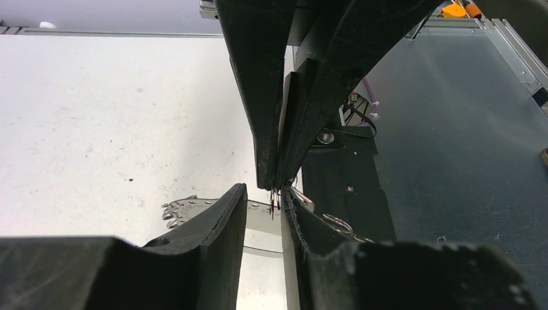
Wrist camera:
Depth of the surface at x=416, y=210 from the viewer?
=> ~441 mm.
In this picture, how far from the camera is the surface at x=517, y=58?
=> ~664 mm.
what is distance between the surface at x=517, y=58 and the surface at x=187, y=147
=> ~790 mm.
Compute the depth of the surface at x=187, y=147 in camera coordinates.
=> ~496 mm.
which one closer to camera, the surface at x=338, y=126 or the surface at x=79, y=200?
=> The surface at x=79, y=200.
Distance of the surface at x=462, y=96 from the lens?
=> ~592 mm.
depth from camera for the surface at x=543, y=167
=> ~494 mm.
